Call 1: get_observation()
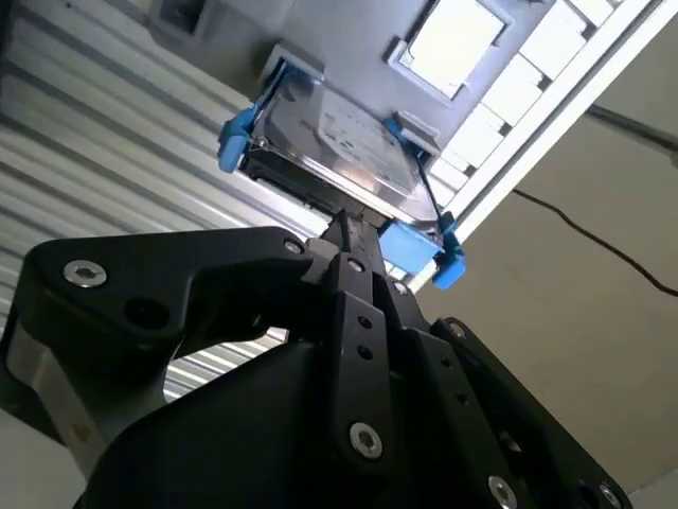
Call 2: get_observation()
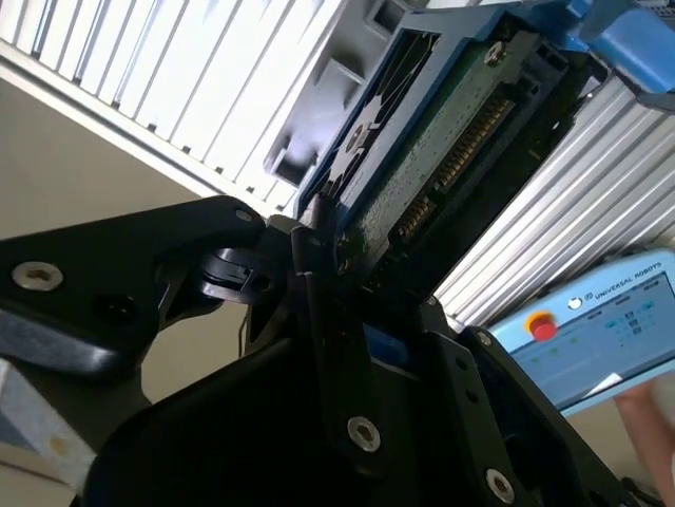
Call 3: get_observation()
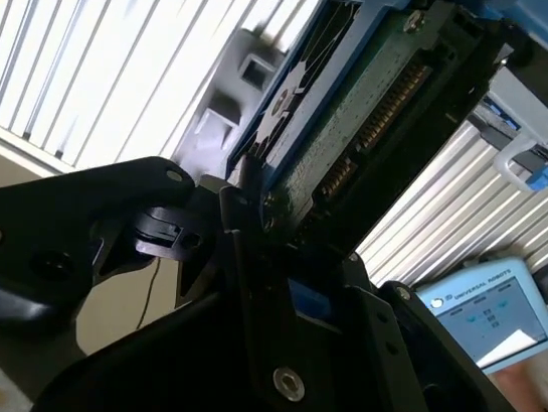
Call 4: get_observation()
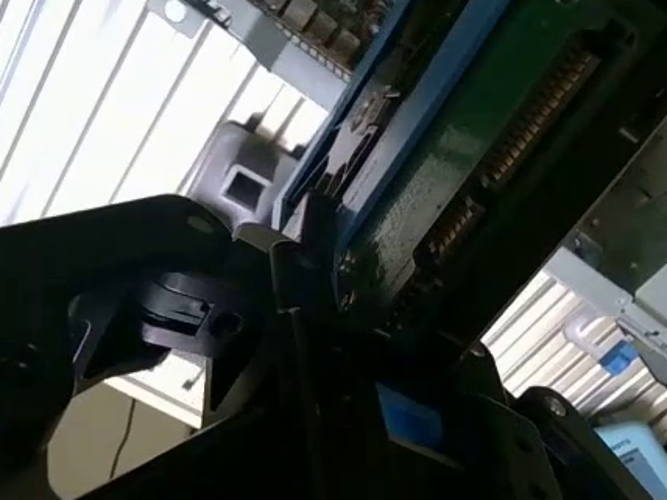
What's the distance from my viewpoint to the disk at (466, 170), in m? It's roughly 0.11 m from the lens.
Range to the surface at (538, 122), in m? Estimated at 0.10 m.
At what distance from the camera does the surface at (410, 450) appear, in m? 0.09 m or so.
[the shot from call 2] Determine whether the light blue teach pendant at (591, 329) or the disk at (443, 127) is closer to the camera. The disk, it seems.
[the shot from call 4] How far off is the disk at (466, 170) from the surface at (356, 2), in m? I'd say 0.33 m.
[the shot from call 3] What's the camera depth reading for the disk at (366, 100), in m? I'd estimate 0.10 m.
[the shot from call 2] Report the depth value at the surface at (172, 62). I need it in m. Maybe 0.42 m.
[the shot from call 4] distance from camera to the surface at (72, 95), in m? 0.46 m, roughly.
